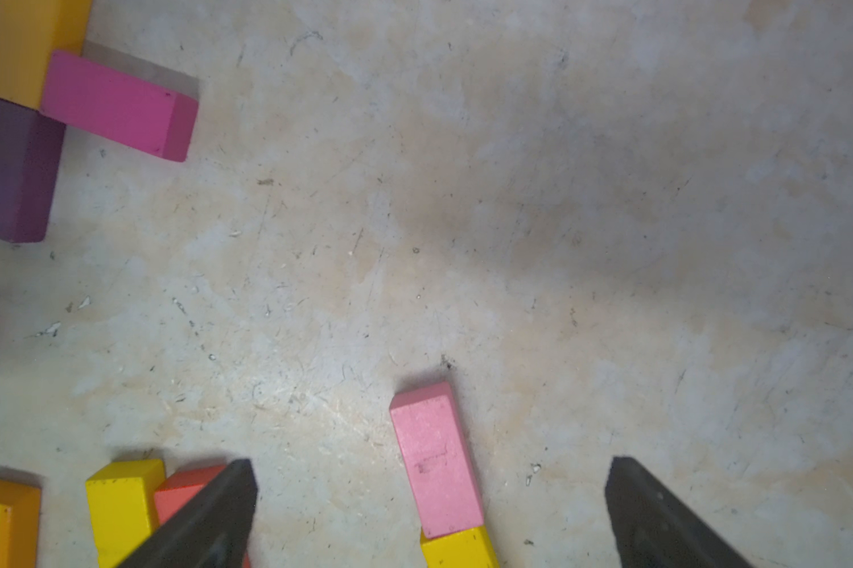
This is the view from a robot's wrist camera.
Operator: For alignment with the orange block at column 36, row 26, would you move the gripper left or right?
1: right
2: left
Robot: 2
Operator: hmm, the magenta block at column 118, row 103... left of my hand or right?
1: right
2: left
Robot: 2
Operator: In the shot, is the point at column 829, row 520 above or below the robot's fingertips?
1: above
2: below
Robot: 2
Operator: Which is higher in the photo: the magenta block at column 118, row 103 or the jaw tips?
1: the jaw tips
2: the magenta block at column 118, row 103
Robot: 2
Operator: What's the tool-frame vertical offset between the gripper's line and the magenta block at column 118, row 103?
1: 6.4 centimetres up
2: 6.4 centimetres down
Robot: 1
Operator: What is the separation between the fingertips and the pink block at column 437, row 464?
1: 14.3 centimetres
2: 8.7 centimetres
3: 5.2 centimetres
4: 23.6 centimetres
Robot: 2
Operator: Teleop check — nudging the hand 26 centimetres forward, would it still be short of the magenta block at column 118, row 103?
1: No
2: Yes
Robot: 1
